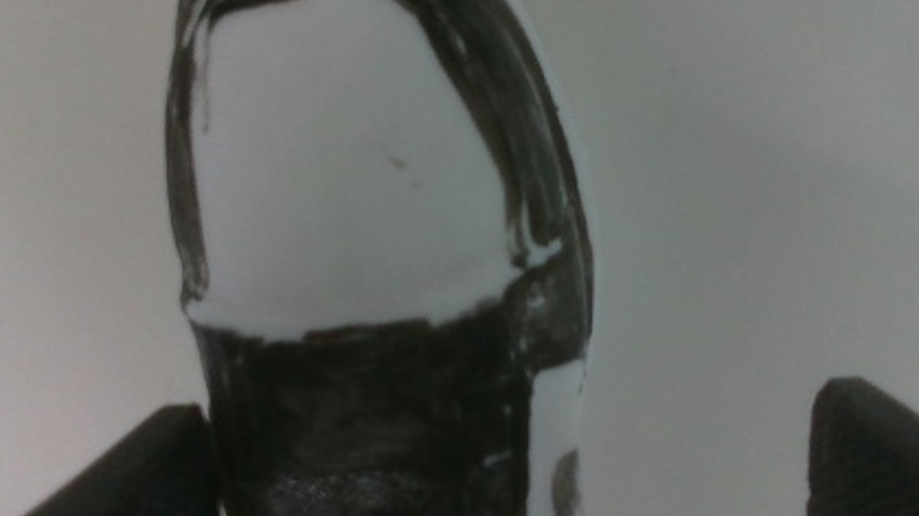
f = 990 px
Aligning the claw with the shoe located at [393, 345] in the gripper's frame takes 15mm left and 21mm up.
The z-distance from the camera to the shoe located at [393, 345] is 101mm.
